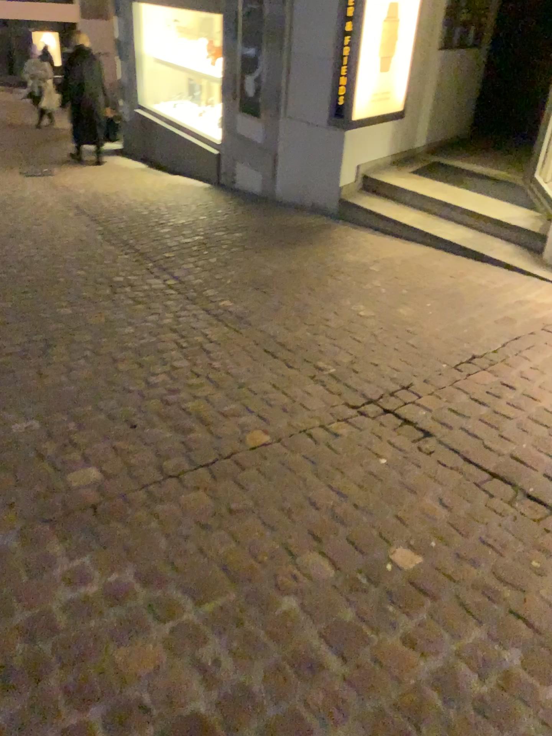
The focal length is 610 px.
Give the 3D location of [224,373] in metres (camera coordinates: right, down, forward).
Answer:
(-0.23, 0.06, 2.76)

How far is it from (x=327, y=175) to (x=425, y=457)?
3314 millimetres

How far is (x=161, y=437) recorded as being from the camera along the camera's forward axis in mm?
2252

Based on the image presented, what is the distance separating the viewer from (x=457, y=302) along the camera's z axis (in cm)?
354

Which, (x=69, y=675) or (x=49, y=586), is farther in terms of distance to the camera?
(x=49, y=586)

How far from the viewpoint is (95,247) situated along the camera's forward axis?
4648 mm

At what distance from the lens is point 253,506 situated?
74.8 inches

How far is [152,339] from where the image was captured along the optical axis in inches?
121

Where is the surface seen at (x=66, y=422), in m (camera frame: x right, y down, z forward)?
(-0.79, 0.24, 2.31)

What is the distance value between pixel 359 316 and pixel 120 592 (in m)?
2.18

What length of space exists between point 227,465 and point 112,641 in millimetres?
768

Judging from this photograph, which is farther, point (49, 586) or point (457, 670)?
point (49, 586)

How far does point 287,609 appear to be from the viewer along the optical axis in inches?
60.2

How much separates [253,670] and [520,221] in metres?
3.82

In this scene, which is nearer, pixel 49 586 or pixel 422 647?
pixel 422 647

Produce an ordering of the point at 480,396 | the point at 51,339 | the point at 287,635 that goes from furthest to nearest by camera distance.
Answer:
the point at 51,339 → the point at 480,396 → the point at 287,635

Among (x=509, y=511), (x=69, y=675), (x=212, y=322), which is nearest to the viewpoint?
(x=69, y=675)

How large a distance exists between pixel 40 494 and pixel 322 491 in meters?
0.89

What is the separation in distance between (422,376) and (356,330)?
554 mm

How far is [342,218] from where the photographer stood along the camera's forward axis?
4.97 meters

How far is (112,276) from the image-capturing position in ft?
13.1

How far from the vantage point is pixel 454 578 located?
168 centimetres

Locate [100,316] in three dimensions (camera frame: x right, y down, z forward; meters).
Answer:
(-0.95, -0.24, 3.32)
